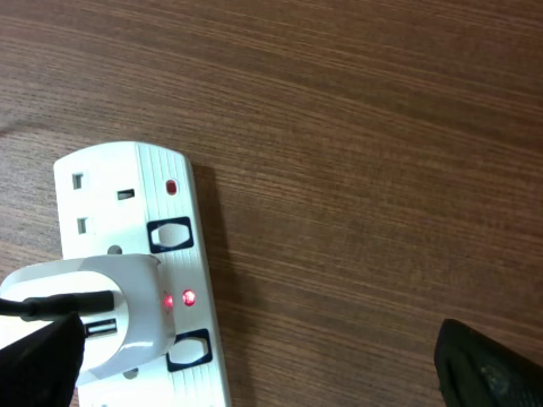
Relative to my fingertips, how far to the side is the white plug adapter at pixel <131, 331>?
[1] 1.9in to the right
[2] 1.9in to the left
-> [2]
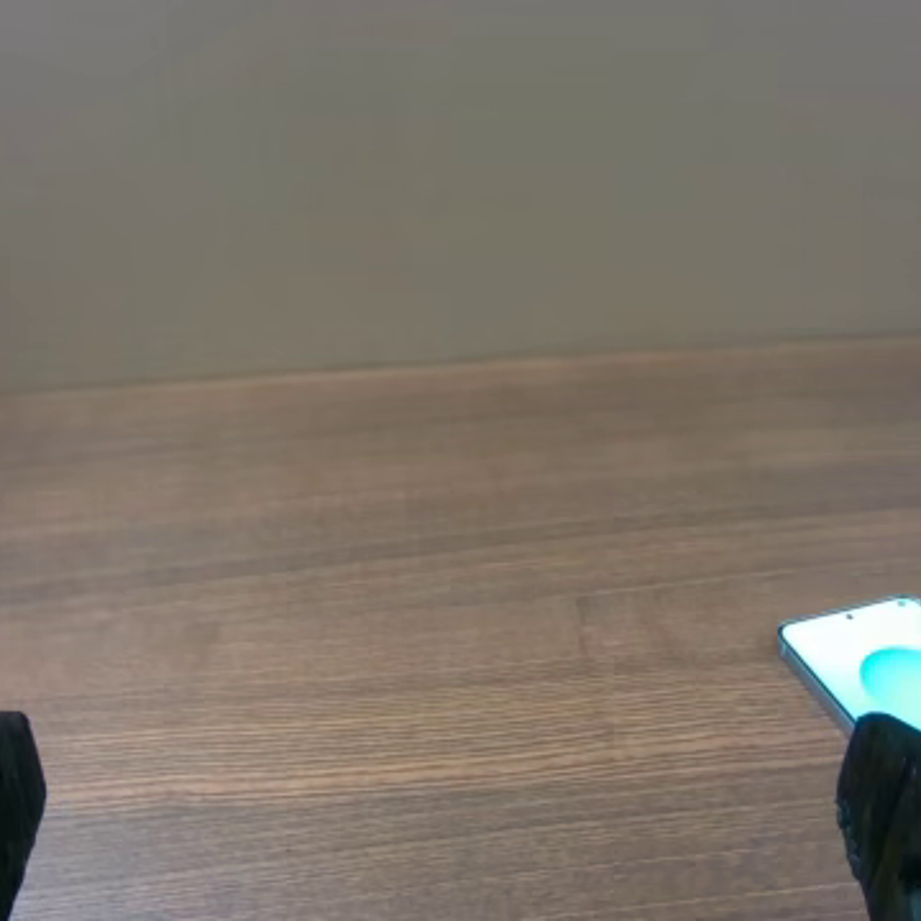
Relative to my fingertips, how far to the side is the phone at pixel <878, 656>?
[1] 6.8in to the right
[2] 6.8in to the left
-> [1]
